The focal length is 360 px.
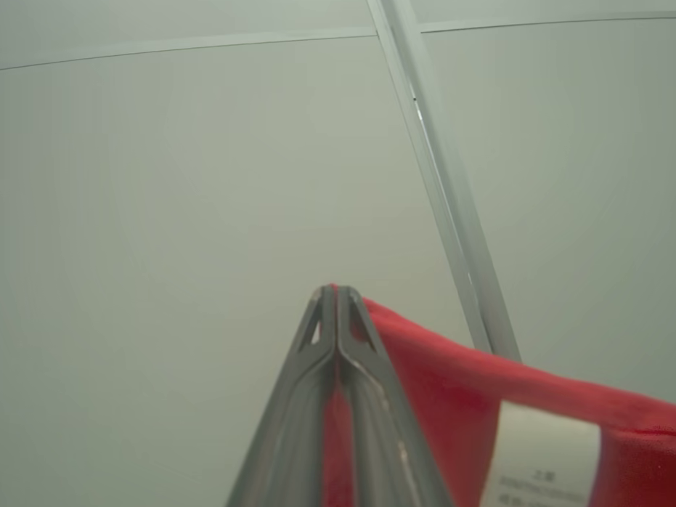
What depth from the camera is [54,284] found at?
1.359 ft

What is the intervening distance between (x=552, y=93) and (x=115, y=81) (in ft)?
2.156

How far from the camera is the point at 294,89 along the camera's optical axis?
0.534 metres

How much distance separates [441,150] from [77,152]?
49.8 cm

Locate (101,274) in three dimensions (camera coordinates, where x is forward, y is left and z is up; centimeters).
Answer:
(43.0, 28.9, -2.6)

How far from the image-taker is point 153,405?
0.419 m

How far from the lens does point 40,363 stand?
0.396m

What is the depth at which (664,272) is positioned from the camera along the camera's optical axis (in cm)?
54.7

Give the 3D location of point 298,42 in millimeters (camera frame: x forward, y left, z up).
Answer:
(543, 60, 315)

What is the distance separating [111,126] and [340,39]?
1.158ft

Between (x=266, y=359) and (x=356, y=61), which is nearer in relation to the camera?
(x=266, y=359)

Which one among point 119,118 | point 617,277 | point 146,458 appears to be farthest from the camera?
point 617,277

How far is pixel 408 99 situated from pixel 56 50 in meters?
0.488

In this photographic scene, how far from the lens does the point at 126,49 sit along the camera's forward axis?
480mm

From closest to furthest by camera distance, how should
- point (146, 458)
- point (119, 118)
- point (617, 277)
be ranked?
point (146, 458)
point (119, 118)
point (617, 277)

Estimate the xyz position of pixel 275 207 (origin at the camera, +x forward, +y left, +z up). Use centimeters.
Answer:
(49.9, 8.7, 6.3)

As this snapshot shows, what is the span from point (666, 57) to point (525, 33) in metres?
0.281

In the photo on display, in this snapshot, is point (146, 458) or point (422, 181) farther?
point (422, 181)

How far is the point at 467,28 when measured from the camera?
1.934 ft

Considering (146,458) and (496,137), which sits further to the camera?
(496,137)

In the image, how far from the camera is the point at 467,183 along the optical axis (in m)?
0.541

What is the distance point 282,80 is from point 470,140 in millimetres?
297

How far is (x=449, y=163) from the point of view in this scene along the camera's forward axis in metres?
0.545
